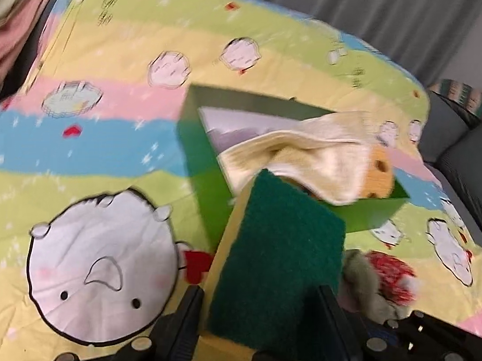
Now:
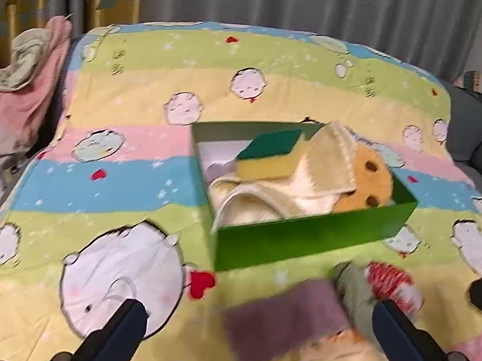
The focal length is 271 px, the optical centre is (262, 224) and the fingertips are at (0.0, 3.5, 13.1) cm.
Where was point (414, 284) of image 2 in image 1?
[416, 276]
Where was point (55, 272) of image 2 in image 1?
[20, 248]
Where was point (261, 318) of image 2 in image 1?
[275, 305]
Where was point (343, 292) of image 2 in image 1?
[353, 280]
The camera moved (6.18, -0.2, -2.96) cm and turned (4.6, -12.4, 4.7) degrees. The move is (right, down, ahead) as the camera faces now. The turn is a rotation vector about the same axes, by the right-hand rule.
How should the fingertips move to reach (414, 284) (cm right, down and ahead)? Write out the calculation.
In image 1: (416, 276)
Lens distortion: noticeable, but triangulation still works here
Without the rotation = (416, 276) rotated by (-4.6, 12.4, -4.7) degrees = (516, 292)
Disparity in x = 516 − 414 = 102 px
Pixels from centre = 516 − 262 = 254 px
Depth = (focal length × move right − pixels from centre × move ahead) ÷ disparity = (271 × 6.18 − 254 × (-2.96)) ÷ 102 = (1674.78 − (-751.84)) ÷ 102 = 2426.62 ÷ 102 = 23.8 cm
Right of the camera ≈ 15.3 cm
Down from the camera ≈ 6.0 cm
Offset = (right, down, depth) − fingertips = (15.3, 6.0, 23.8) − (0.0, 3.5, 13.1) = (15.3, 2.5, 10.7) cm
Between the fingers? no
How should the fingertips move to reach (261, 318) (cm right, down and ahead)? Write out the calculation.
In image 1: (275, 305)
Lens distortion: small
Without the rotation = (275, 305) rotated by (-4.6, 12.4, -4.7) degrees = (345, 329)
Disparity in x = 345 − 261 = 84 px
Pixels from centre = 345 − 262 = 83 px
Depth = (focal length × move right − pixels from centre × move ahead) ÷ disparity = (271 × 6.18 − 83 × (-2.96)) ÷ 84 = (1674.78 − (-245.68)) ÷ 84 = 1920.46 ÷ 84 = 22.9 cm
Right of the camera ≈ -0.1 cm
Down from the camera ≈ 8.3 cm
Offset = (right, down, depth) − fingertips = (-0.1, 8.3, 22.9) − (0.0, 3.5, 13.1) = (-0.1, 4.8, 9.8) cm
Between the fingers? no
